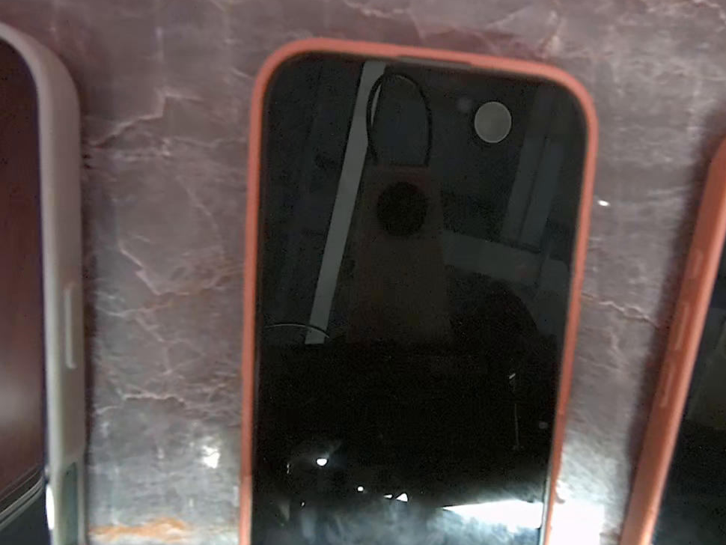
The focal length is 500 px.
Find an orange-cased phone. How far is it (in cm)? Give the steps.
Position in the image: (346, 47)
Edges: (241, 376), (569, 391)
Size in pixels = √((569 − 241)² + (391 − 376)²) = 328 px
True size ≈ 7.8 cm
Depth = focal length × true size / size in pixels = 500 × 7.8 / 328 = 11.9 cm
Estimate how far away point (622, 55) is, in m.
0.121
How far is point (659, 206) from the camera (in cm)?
12.7
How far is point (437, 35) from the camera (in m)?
0.117
